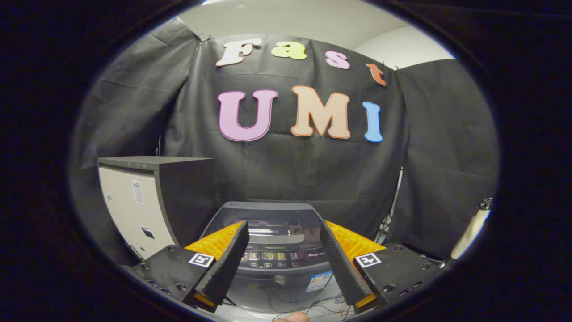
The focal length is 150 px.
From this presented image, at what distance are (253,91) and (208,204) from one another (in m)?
0.62

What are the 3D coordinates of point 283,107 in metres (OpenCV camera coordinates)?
(-0.031, -0.334, 0.659)

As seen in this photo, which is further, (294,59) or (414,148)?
(414,148)

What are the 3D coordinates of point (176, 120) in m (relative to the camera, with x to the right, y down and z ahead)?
(-0.643, -0.299, 0.607)

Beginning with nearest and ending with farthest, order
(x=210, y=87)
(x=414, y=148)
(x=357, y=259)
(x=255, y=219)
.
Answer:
(x=357, y=259) < (x=255, y=219) < (x=210, y=87) < (x=414, y=148)

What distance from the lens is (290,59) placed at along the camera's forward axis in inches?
25.08

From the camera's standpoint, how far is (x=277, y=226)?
45.2cm

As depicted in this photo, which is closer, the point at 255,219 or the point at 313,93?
the point at 255,219

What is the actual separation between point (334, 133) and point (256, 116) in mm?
400

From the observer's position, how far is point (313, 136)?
28.32 inches

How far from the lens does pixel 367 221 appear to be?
82.6 cm

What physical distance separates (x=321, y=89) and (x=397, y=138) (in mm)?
639

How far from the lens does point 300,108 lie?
0.67m

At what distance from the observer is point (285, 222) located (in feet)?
1.55

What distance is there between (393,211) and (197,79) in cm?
171.8

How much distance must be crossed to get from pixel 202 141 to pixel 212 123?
0.12 m

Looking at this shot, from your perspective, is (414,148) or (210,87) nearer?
(210,87)

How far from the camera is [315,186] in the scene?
759mm

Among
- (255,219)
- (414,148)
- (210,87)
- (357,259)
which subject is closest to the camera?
(357,259)

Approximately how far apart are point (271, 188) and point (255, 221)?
11.09 inches

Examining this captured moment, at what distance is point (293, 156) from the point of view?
723 millimetres

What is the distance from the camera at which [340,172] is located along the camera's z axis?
76.3 cm

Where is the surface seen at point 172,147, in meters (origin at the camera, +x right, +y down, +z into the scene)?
(-0.652, -0.122, 0.615)
